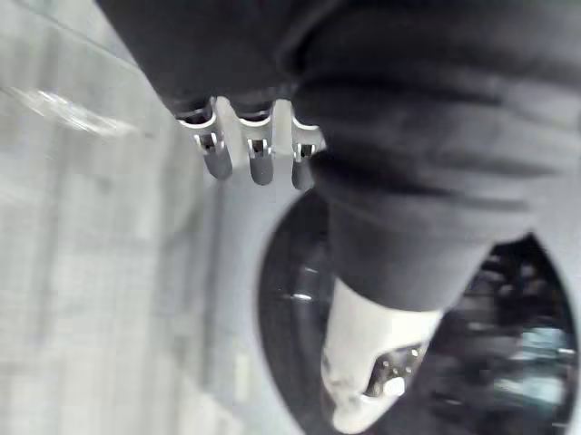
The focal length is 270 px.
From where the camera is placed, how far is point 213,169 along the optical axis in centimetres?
17.3

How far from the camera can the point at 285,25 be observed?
54 mm

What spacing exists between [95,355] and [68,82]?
1.721 ft

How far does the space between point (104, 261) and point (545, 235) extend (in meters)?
0.699

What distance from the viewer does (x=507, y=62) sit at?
0.144 ft

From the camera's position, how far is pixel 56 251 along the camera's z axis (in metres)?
0.496

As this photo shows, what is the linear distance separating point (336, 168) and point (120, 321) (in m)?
0.685

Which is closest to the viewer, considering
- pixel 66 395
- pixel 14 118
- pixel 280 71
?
pixel 280 71

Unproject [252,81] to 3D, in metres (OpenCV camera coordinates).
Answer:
(-0.012, -0.038, 0.071)

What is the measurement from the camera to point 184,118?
125 mm

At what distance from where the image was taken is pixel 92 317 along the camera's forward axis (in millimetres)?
547

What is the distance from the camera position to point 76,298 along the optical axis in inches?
20.67

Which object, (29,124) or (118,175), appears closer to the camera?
(29,124)

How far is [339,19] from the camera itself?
48mm

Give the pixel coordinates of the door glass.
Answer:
(291, 300)

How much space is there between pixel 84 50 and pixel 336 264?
2.192ft

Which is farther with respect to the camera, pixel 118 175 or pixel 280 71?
pixel 118 175

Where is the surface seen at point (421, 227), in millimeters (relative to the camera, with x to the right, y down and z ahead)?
(28, 0, 61)
